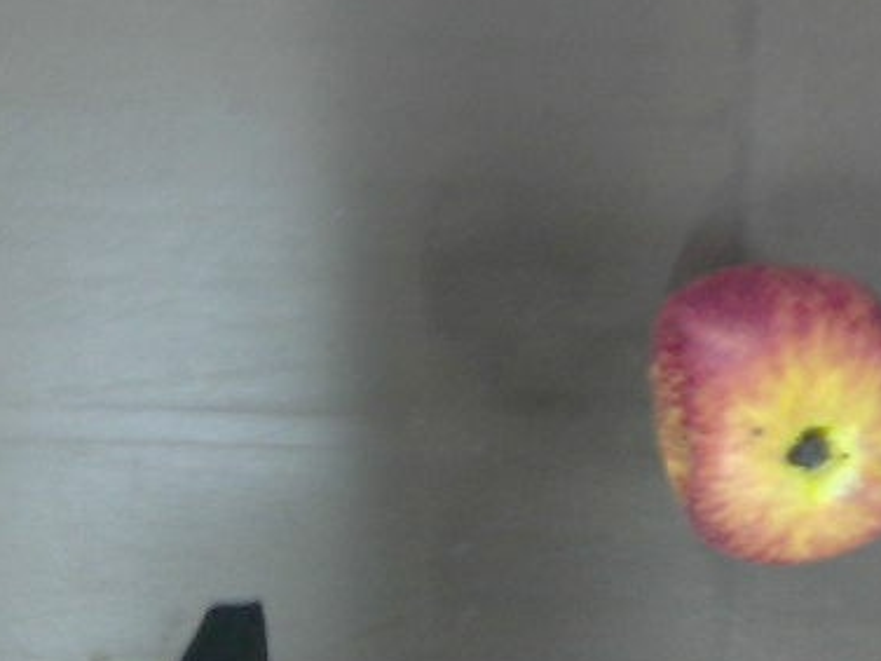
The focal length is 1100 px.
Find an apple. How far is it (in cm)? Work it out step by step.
Location: (790, 387)
Opposite edges: (771, 265), (816, 560)
Apparent size = sqrt((816 - 771)^2 + (560 - 265)^2) = 298 px
Actual size: about 6.8 cm
Depth = focal length * actual size / apparent size = 1100 * 6.8 / 298 = 25.1 cm
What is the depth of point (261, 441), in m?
0.309
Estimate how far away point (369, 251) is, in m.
0.296
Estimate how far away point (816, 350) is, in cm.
23.8
